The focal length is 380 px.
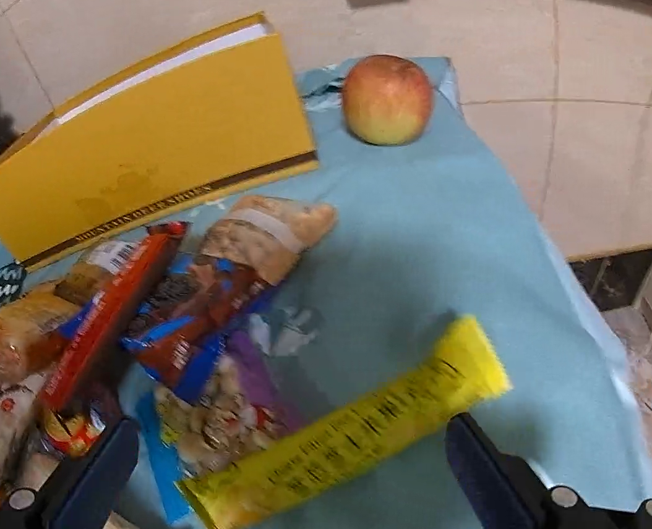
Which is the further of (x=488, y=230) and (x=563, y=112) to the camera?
(x=563, y=112)

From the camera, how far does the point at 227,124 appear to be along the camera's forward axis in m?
0.270

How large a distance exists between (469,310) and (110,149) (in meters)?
0.278

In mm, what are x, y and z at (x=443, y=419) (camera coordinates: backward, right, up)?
(-135, 47, -59)

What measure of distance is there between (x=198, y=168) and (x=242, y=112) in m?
0.060

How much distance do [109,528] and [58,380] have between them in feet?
0.247

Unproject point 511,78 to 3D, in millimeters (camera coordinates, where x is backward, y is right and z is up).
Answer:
(-507, 299, 304)

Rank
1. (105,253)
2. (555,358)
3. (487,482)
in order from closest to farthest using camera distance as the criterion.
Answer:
(487,482) < (555,358) < (105,253)

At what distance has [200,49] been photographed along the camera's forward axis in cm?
40.7

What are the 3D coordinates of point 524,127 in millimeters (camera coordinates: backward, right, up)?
(-568, 344, 245)

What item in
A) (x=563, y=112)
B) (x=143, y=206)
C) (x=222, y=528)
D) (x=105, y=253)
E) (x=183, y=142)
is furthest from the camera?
(x=563, y=112)

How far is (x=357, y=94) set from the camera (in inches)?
11.12

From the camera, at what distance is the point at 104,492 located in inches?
2.72

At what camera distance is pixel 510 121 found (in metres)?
0.561

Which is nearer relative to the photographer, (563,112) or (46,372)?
(46,372)

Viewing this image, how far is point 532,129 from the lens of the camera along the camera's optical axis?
0.570 metres

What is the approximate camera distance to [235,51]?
9.11 inches

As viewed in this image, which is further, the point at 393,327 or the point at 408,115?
the point at 408,115

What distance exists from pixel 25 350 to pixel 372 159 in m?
0.282

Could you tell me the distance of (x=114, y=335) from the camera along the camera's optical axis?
16.4 centimetres

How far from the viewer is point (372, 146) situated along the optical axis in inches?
12.59

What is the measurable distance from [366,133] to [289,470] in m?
0.267

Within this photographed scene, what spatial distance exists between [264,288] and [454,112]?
28.1 centimetres
